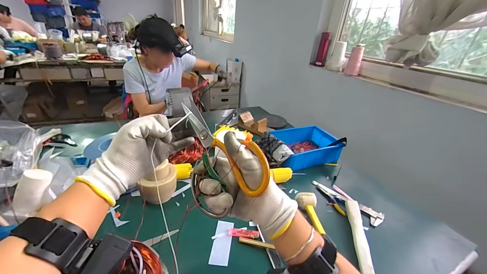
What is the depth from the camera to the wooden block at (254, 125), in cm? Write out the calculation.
Edges: (238, 116), (271, 130)
True size parallel to the image plane ≈ 19.2 cm
Apparent size = √((271 - 238)² + (130 - 116)²) = 36 px
Focal length ≈ 210 px
Distance from the camera = focal length · true size / apparent size = 210 · 19.2 / 36 = 112.0 cm
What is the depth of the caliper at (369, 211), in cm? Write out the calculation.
Edges: (312, 181), (381, 223)
True size parallel to the image plane ≈ 26.7 cm
Apparent size = √((381 - 312)² + (223 - 181)²) = 81 px
Distance from the camera = focal length · true size / apparent size = 210 · 26.7 / 81 = 69.2 cm
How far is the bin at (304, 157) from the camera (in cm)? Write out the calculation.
Edges: (270, 132), (345, 145)
True size parallel to the image plane ≈ 33.4 cm
Apparent size = √((345 - 270)² + (145 - 132)²) = 76 px
Distance from the camera = focal length · true size / apparent size = 210 · 33.4 / 76 = 92.3 cm
